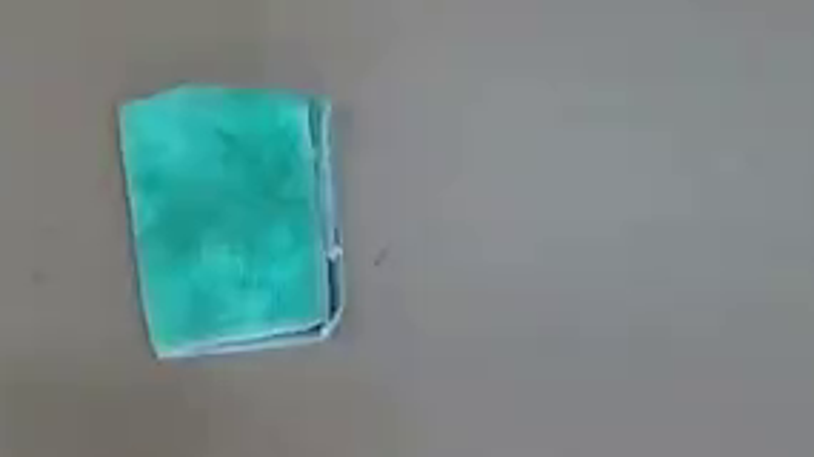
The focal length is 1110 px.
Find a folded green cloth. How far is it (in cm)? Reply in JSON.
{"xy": [227, 224], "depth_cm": 62.7}
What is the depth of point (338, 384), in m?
0.648
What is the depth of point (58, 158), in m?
0.647
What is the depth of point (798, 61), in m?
0.609
